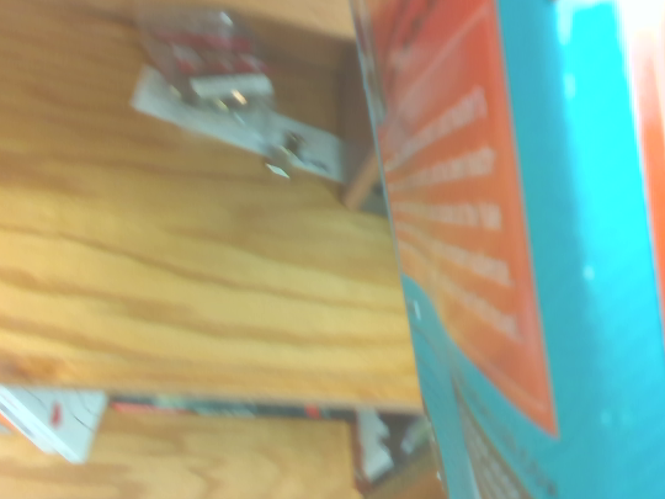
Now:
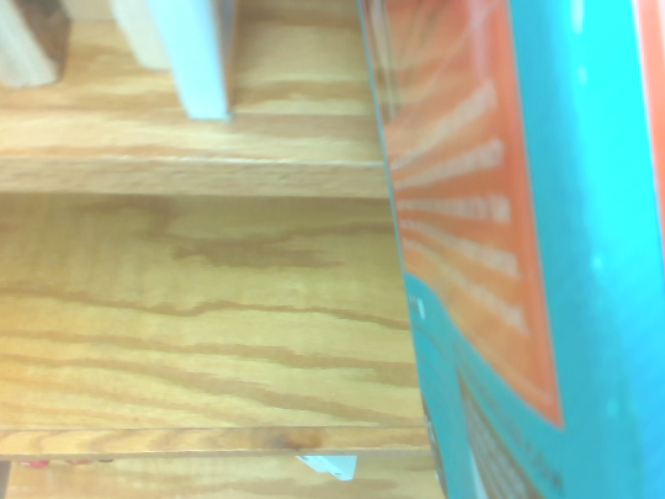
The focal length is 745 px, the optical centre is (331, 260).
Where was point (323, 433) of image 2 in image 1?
[58, 362]
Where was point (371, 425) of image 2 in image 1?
[112, 357]
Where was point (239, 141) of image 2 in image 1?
out of view
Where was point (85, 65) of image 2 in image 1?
out of view
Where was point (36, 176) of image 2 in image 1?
out of view
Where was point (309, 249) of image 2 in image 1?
[65, 176]
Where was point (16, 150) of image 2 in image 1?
out of view
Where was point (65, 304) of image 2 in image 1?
out of view
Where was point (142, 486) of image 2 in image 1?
out of view
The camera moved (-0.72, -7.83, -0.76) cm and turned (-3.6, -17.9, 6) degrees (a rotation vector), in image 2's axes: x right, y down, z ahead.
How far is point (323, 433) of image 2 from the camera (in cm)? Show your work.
Same point in image 1: (58, 362)
Lens distortion: small
With the camera's turn undone = (58, 362) rotated by (3.6, 17.9, -6) degrees = (311, 324)
Shift in y = 324 - 433 = -109 px
Pixels from centre = 324 - 260 = 64 px
Depth = (focal length × move down - pixels from centre × move ahead) / shift = (745 × (-7.83) - 64 × (-0.76)) / (-109) = (-5833.35 - (-48.64)) / (-109) = -5784.71 / (-109) = 53.1 cm
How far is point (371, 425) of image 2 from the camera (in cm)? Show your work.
Same point in image 1: (112, 357)
Lens distortion: small
With the camera's turn undone = (112, 357) rotated by (3.6, 17.9, -6) degrees = (359, 316)
Shift in y = 316 - 425 = -109 px
Pixels from centre = 316 - 260 = 56 px
Depth = (focal length × move down - pixels from centre × move ahead) / shift = (745 × (-7.83) - 56 × (-0.76)) / (-109) = (-5833.35 - (-42.56)) / (-109) = -5790.79 / (-109) = 53.1 cm
